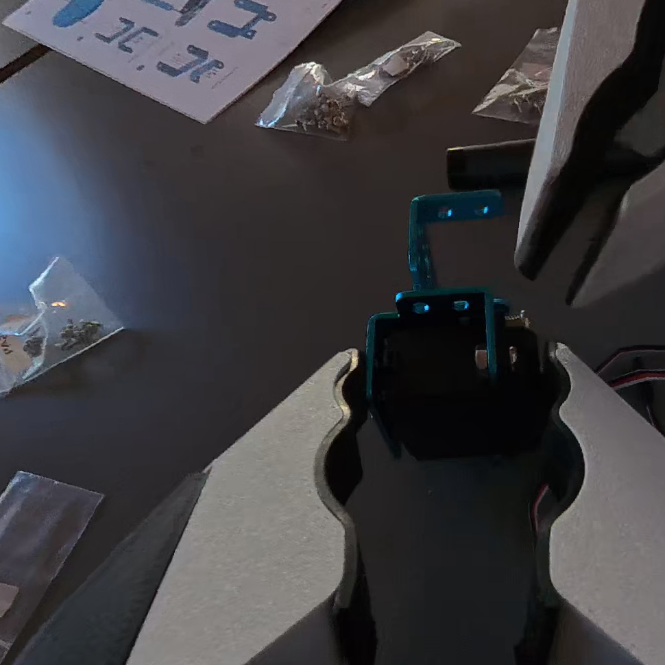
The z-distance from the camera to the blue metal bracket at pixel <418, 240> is 15.3 centimeters.
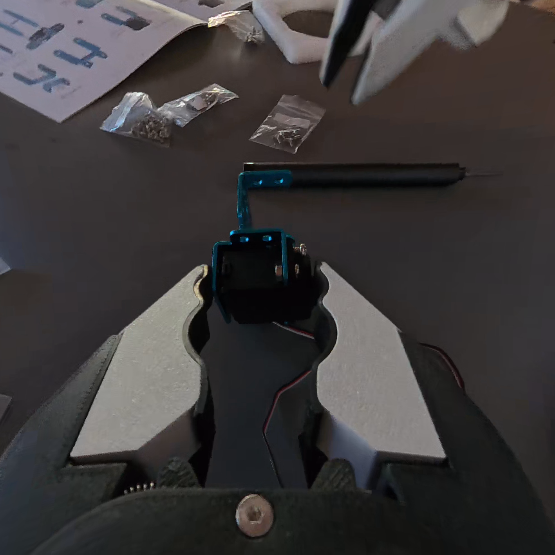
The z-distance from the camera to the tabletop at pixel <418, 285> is 19.8 centimeters.
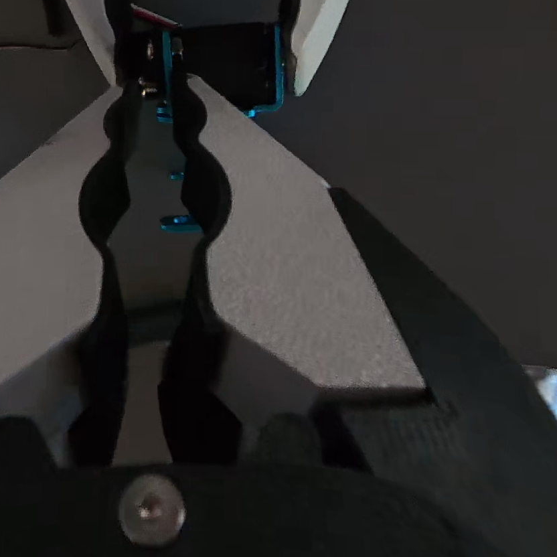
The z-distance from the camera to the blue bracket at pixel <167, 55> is 13.2 centimeters.
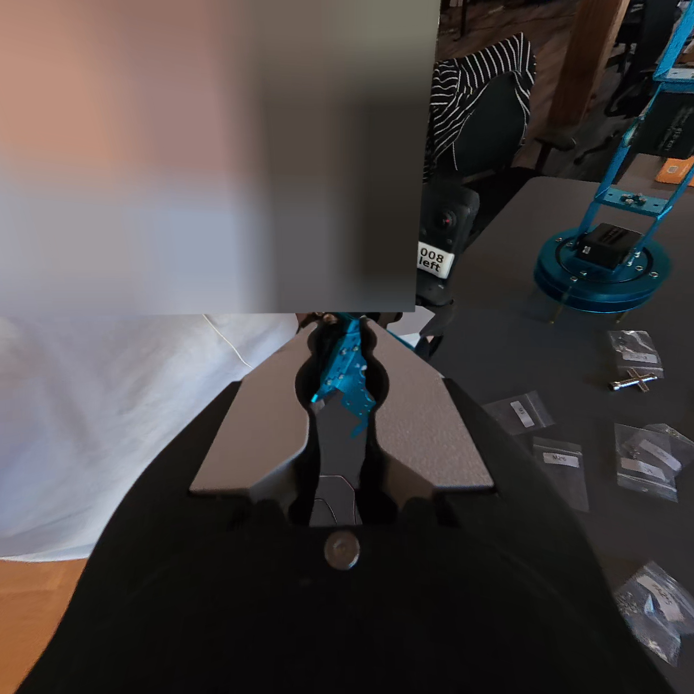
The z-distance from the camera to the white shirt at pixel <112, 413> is 22.4 centimeters.
